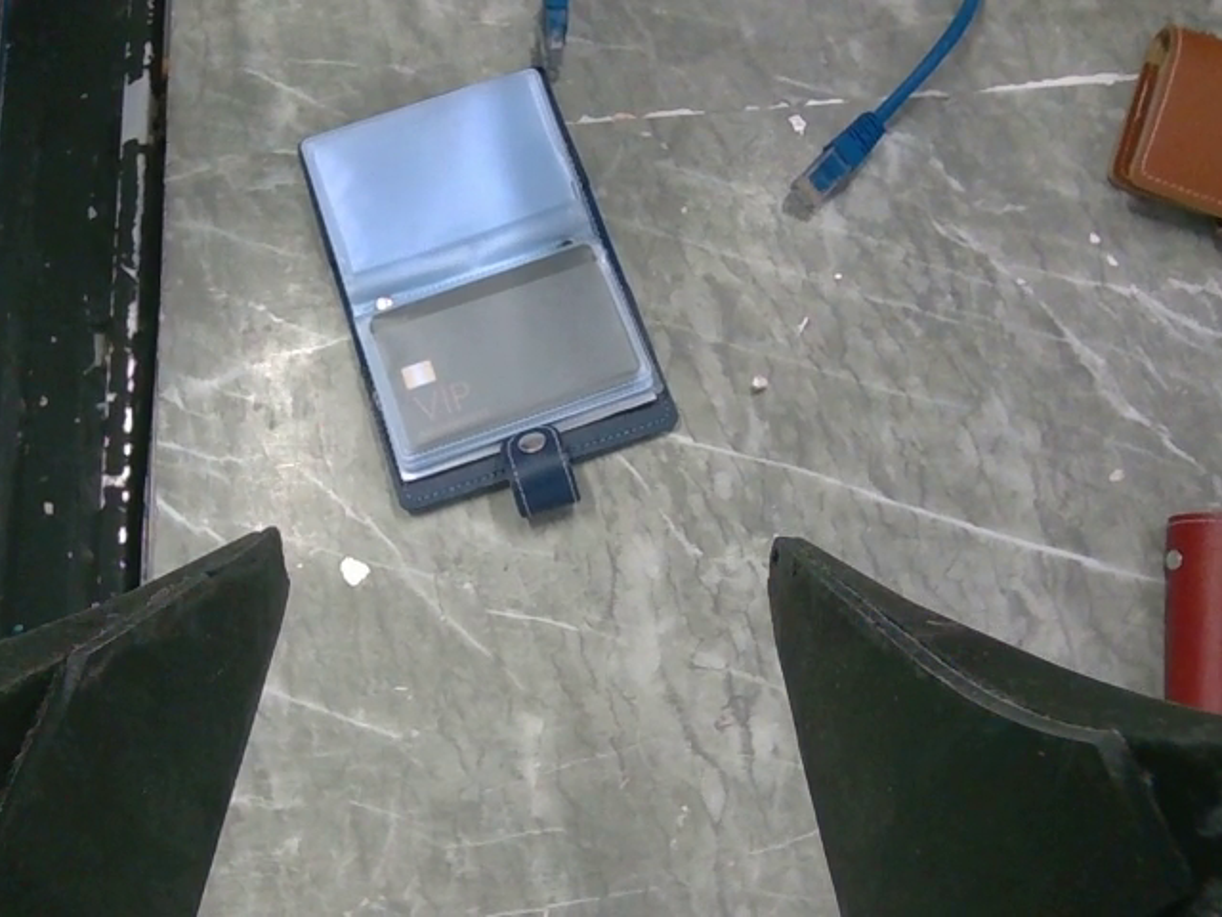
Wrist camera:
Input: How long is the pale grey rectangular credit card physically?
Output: 8.9 centimeters
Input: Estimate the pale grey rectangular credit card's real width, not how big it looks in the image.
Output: 5.4 centimeters
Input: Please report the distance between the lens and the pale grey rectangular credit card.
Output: 29.6 centimeters
